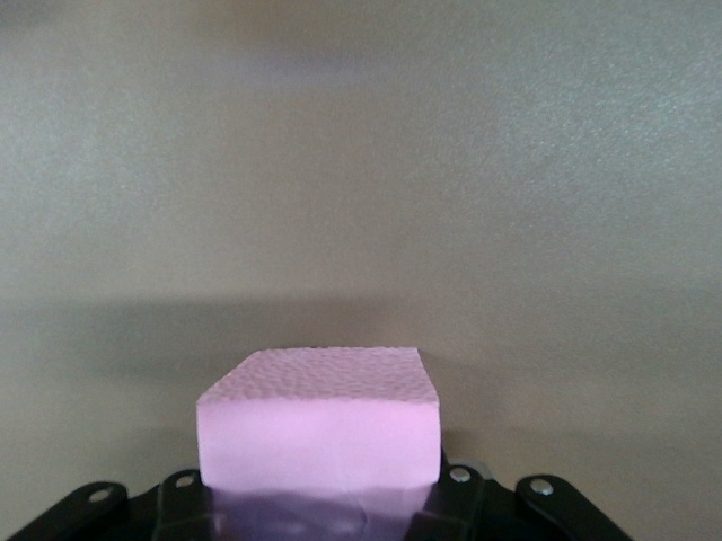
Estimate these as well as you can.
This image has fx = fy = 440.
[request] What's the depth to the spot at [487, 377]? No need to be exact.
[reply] About 16 centimeters
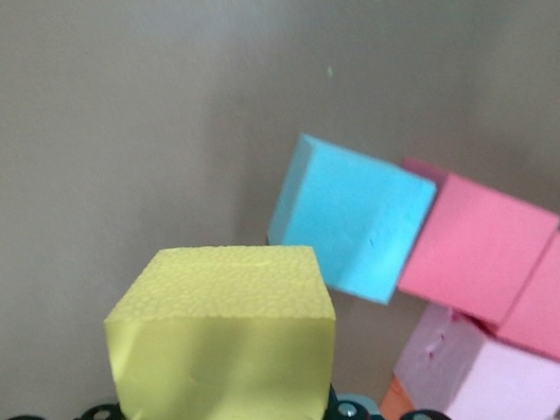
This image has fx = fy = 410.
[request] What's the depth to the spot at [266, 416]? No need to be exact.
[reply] About 11 centimeters
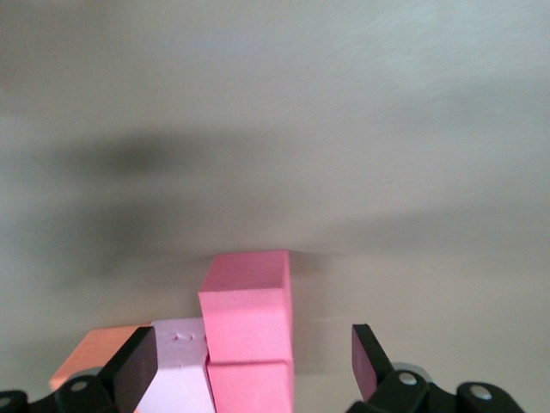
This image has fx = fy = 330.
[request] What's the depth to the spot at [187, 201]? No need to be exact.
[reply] About 26 centimeters
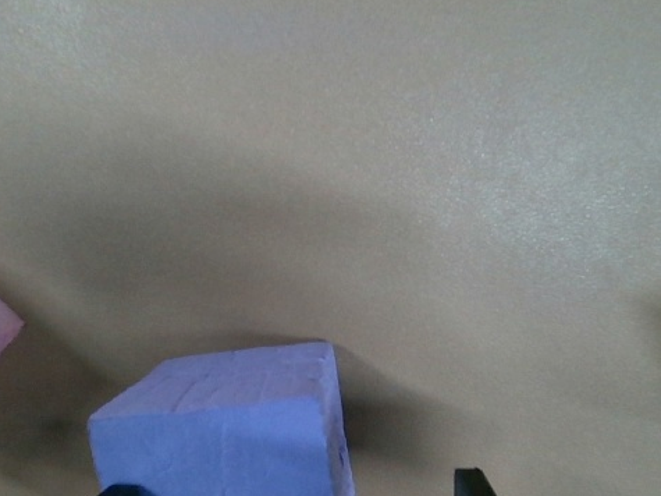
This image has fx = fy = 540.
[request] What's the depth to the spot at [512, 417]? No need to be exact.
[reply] About 18 centimeters
